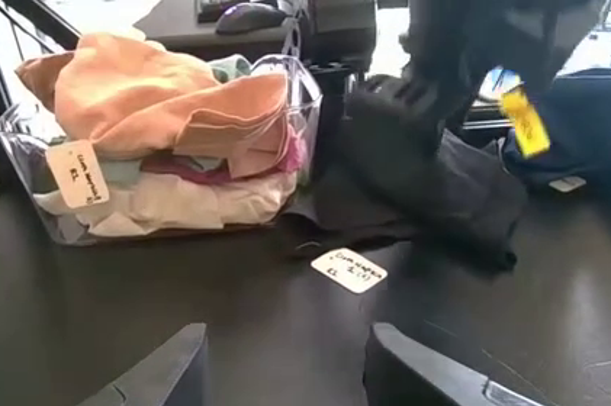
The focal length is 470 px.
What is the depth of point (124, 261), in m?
0.387
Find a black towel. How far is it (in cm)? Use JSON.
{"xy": [427, 189], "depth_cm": 39.4}
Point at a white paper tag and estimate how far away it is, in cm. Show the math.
Location: (349, 268)
Opposite edges: (322, 253), (375, 285)
Apparent span = √((375 - 322)² + (285 - 253)²) = 62 px
Physical span ≈ 4.9 cm
Distance from the camera = focal length · physical span / apparent span = 470 · 4.9 / 62 = 37.1 cm
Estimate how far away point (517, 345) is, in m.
0.285
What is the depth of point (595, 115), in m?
0.408
